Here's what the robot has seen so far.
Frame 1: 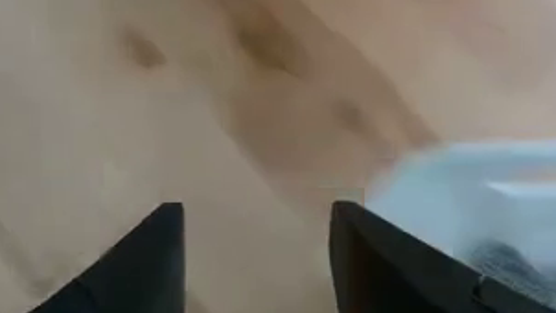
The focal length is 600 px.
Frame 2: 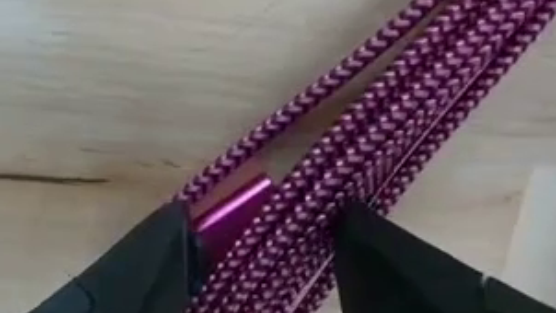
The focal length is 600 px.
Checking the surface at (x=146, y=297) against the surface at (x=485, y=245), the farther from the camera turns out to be the surface at (x=485, y=245).
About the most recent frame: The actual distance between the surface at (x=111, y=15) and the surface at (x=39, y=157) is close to 2.7 centimetres.
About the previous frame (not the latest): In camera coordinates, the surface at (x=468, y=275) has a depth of 8.2 centimetres.
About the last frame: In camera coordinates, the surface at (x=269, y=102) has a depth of 10.5 centimetres.
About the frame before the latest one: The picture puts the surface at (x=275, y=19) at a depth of 23.0 centimetres.
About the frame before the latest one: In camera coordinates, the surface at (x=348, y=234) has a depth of 10.6 centimetres.
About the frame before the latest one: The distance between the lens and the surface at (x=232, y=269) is 20.4 centimetres.
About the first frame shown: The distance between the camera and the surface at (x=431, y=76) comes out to 22.7 centimetres.
